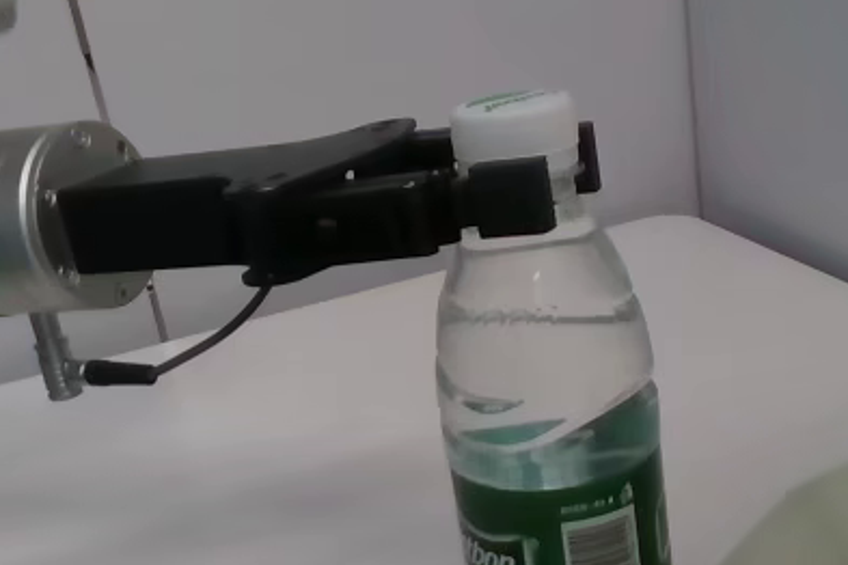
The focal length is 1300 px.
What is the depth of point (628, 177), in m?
0.873
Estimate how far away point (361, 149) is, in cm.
34.8
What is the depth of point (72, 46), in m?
0.724
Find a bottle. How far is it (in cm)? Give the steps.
Pixel: (542, 341)
Opposite edges: (445, 432), (657, 406)
Size in the image = sqrt((657 - 445)**2 + (432 - 406)**2) = 214 px
Physical size ~ 6.0 cm
Depth = focal length * physical size / size in the image = 1300 * 6.0 / 214 = 36.4 cm
